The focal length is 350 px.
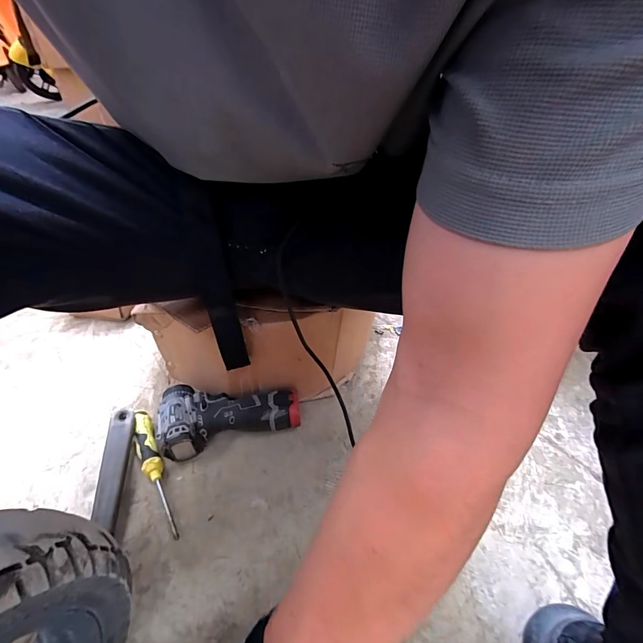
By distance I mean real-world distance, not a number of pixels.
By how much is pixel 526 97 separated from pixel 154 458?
20.91 inches

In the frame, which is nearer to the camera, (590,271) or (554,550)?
(590,271)

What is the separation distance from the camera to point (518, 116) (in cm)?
11.3

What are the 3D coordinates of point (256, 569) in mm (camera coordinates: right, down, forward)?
(-73, 280, 394)

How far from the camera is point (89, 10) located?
17.4 cm

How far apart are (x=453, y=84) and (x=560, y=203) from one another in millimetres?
59

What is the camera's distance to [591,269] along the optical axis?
13.2 centimetres

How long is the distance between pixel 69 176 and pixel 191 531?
15.78 inches

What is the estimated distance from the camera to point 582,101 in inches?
4.21

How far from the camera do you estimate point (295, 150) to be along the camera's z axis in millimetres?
205

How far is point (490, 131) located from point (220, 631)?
477 millimetres

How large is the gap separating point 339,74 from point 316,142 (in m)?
0.05

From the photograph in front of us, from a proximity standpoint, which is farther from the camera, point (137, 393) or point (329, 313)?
point (137, 393)

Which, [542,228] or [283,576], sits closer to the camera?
[542,228]

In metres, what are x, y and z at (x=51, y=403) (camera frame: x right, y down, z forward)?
(-0.443, 0.135, 0.574)

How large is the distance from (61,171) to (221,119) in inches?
6.57

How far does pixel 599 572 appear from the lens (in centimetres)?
38.6

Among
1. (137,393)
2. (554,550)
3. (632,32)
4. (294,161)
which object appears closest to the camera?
(632,32)

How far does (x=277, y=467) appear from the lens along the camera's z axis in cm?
48.4

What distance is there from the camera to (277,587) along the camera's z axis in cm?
38.2

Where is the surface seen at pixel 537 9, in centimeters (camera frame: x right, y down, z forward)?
(6.6, -9.6, 10.7)

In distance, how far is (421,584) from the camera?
0.16m

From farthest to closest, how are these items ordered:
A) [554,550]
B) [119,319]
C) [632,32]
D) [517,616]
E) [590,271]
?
[119,319] → [554,550] → [517,616] → [590,271] → [632,32]
